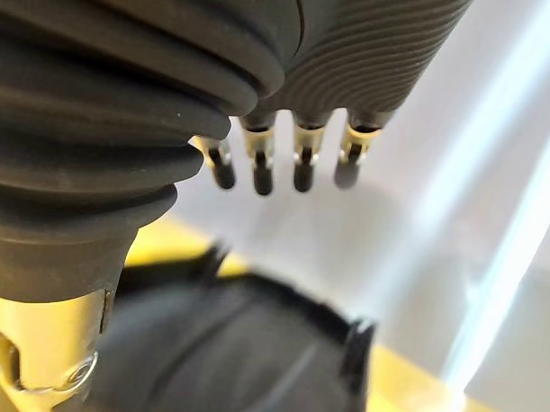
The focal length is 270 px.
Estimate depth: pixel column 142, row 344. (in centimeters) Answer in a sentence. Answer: That's 19.2 cm.
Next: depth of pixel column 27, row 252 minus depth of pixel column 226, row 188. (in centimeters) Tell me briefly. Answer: Looks like -9.3 cm.
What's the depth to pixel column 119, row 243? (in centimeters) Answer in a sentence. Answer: That's 7.2 cm.
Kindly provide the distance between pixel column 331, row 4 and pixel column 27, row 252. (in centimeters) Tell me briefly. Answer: About 9.2 cm apart.
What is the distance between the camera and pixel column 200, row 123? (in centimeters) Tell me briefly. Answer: 6.6 cm, roughly.
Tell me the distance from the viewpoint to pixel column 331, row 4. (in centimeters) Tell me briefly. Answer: 6.3 cm.
